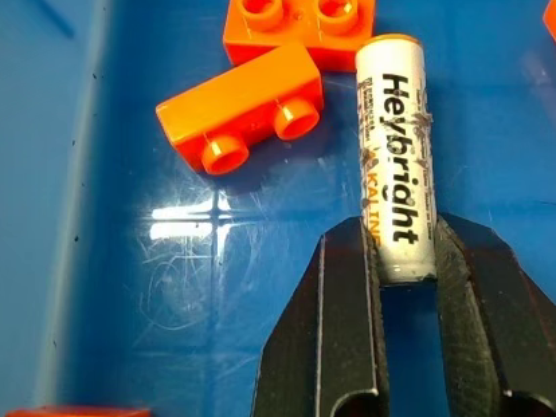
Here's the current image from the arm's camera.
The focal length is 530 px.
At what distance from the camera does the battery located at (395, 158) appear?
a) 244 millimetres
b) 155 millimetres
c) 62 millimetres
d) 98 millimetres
d) 98 millimetres

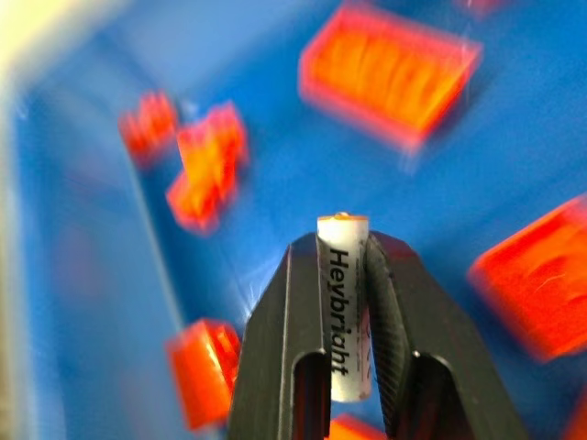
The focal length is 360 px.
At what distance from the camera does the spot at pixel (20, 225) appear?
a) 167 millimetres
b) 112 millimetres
a) 167 millimetres

